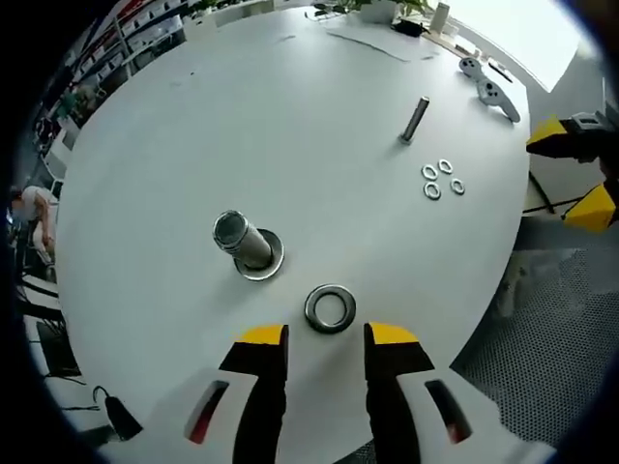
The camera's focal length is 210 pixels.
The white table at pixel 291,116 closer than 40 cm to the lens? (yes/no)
yes

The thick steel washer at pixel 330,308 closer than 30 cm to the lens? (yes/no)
yes

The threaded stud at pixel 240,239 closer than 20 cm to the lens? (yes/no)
yes

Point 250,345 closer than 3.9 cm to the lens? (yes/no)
no

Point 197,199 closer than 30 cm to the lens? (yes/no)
yes

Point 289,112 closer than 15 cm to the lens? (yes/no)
no

